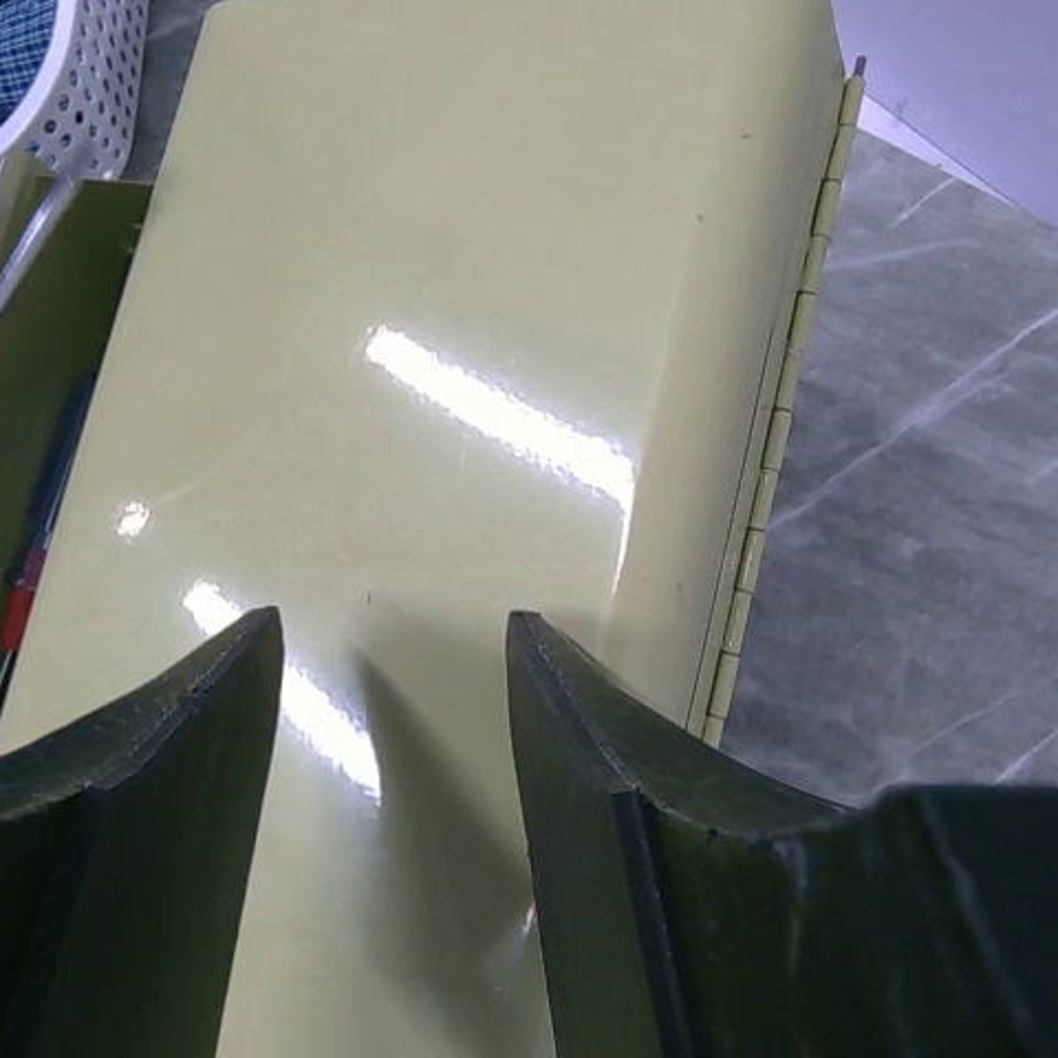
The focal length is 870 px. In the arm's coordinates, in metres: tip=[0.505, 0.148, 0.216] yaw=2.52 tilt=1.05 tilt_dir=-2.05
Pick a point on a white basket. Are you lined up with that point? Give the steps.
White basket: at (80, 104)
Where the gripper would land if lowered straight down: (411, 634)
Error right in the image ≈ -0.189 m
Error up in the image ≈ 0.237 m
Image right, in the arm's axes = (cos(yaw), sin(yaw)) = (cos(2.52), sin(2.52)) = (-0.813, 0.582)
Image up, in the arm's axes = (-sin(yaw), cos(yaw)) = (-0.582, -0.813)
Move = error right × image right + error up × image up = -0.189 × (-0.813, 0.582) + 0.237 × (-0.582, -0.813) = (0.016, -0.303) m
New position = tip + move = (0.505, 0.148) + (0.016, -0.303) = (0.521, -0.155) m
Length of the move = √(0.016² + (-0.303)²) = 0.303 m
Lined up (within 0.02 m)? 0.303 ≥ 0.02, so no
